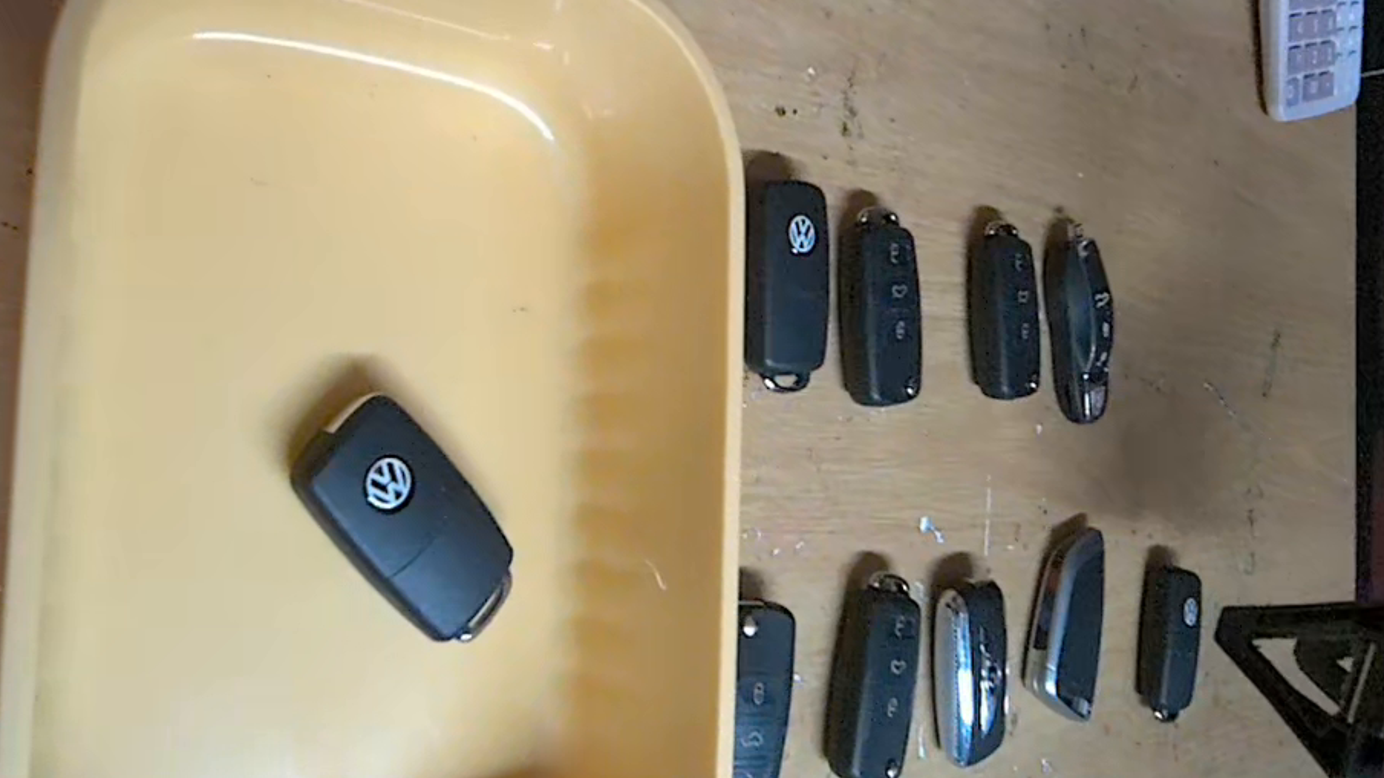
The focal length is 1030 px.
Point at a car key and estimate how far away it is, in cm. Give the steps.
Location: (377, 480)
Opposite edges: (331, 428), (490, 616)
Span in the image = √((490 - 331)² + (616 - 428)²) = 246 px
Real span ≈ 6.6 cm
Distance from the camera = focal length · real span / span in the image = 1030 · 6.6 / 246 = 27.6 cm
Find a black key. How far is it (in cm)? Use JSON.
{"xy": [764, 627], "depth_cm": 34.7}
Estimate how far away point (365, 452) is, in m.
0.261
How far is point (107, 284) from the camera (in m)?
0.242
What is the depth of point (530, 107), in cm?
30.7
